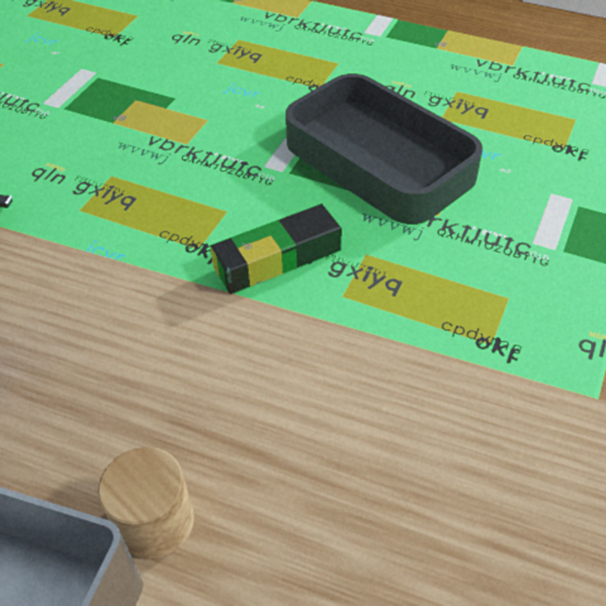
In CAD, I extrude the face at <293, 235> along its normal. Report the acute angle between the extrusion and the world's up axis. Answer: 0 degrees
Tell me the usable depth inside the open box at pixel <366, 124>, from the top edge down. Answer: 1.9 centimetres
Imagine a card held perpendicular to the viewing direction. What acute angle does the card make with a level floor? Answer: 40 degrees
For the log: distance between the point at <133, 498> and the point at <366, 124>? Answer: 28.7 centimetres
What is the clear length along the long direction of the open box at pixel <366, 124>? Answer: 10.5 centimetres
